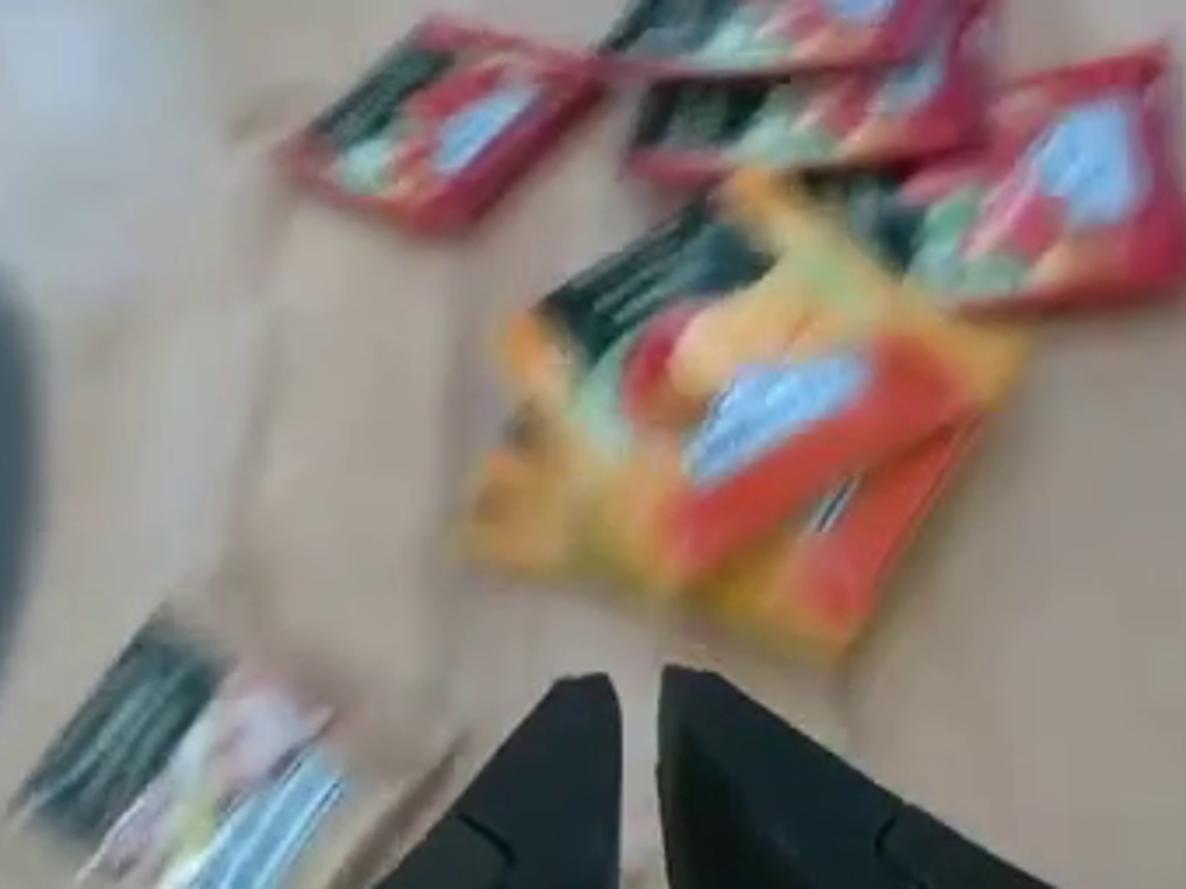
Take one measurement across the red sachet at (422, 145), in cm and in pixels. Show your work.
True size ≈ 6.2 cm
Edges: (354, 205), (536, 46)
Size in pixels = sqrt((536 - 354)^2 + (205 - 46)^2) = 242 px
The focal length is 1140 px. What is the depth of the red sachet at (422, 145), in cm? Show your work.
Distance from the camera = focal length * true size / size in pixels = 1140 * 6.2 / 242 = 29.2 cm
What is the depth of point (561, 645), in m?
0.197
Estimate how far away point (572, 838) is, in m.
0.071
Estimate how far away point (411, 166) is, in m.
0.279
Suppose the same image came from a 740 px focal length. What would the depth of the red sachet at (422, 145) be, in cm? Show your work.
Distance from the camera = focal length * true size / size in pixels = 740 * 6.2 / 242 = 19.0 cm
